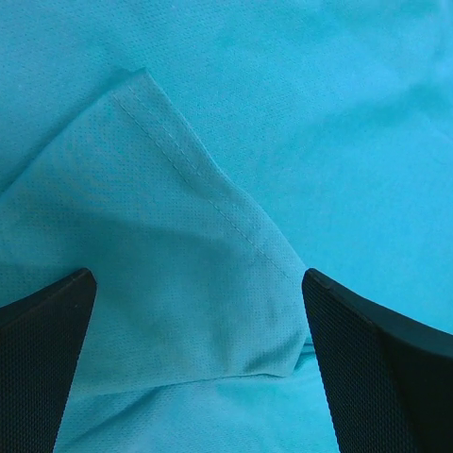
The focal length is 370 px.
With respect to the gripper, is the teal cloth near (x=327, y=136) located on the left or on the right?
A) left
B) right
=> B)
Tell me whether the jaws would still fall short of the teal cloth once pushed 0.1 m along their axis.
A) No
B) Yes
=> A)
